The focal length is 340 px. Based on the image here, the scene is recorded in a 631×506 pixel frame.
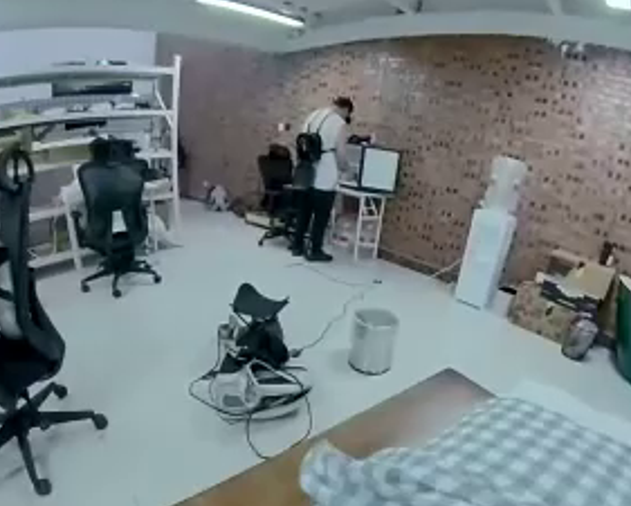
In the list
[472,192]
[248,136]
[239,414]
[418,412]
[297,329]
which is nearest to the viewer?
[418,412]

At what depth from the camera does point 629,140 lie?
1.939m

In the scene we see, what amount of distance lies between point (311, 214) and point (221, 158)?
2666mm

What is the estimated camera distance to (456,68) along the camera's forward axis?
290.3cm

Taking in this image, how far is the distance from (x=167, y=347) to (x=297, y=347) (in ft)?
2.394

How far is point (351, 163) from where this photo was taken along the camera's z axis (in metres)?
3.449

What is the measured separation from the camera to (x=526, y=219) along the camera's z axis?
99.87 inches

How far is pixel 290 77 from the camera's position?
4.300 metres

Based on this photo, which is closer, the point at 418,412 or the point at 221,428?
the point at 418,412

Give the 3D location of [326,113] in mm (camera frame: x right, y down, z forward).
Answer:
(71, -1287, 3260)

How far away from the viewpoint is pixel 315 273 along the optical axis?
2.987 metres

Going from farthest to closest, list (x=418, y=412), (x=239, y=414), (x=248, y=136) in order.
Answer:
(x=248, y=136) → (x=239, y=414) → (x=418, y=412)

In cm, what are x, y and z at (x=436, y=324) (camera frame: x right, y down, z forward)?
(83.8, 47.7, 225.0)

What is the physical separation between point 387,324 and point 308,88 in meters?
3.339

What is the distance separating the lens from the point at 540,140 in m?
2.432

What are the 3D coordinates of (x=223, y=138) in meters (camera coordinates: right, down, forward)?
(-1.370, -1.713, 5.315)

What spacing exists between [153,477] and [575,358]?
2.614 meters

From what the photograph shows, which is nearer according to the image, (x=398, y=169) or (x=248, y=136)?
(x=398, y=169)

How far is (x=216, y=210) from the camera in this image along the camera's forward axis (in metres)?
5.039

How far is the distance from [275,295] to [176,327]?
74.0cm

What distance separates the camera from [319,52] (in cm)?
398.3

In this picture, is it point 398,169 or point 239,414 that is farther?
point 398,169

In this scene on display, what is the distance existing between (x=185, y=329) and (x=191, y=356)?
302 mm
